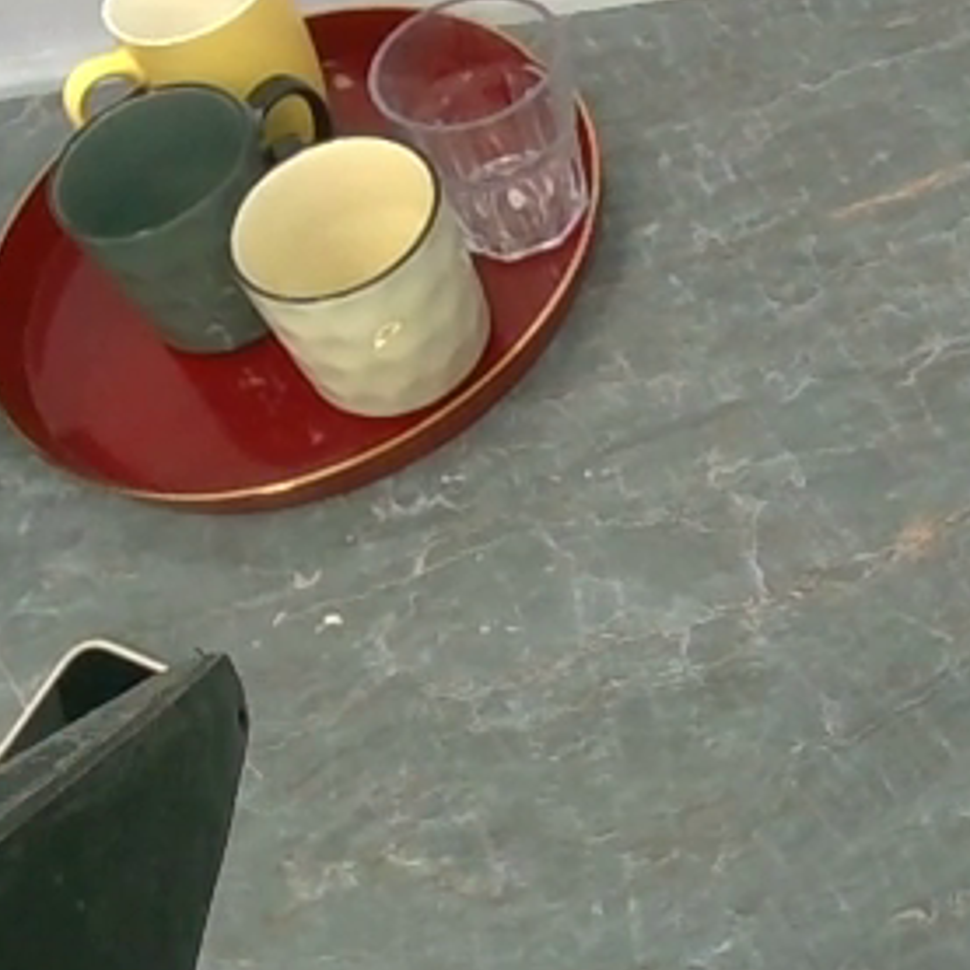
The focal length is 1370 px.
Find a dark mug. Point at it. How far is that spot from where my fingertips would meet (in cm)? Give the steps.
Where the fingertips would meet: at (627, 688), depth ≈ 14.9 cm
Dark mug: at (155, 176), depth ≈ 58.9 cm
Ahead = object depth - fingertip depth = 58.9 - 14.9 = 44.0 cm
Right of the fingertips ≈ -20.9 cm
Down from the fingertips ≈ -15.9 cm
Total distance = √(ahead² + right² + down²) = √(44.0² + (-20.9)² + (-15.9)²) = 51.2 cm
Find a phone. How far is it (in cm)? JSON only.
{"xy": [96, 670], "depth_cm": 53.8}
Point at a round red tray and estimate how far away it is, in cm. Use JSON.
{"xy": [211, 432], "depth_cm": 60.0}
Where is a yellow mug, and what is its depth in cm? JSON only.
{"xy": [204, 12], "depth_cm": 61.0}
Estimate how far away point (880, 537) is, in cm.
51.6
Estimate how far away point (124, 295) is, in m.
0.598
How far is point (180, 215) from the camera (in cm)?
55.1
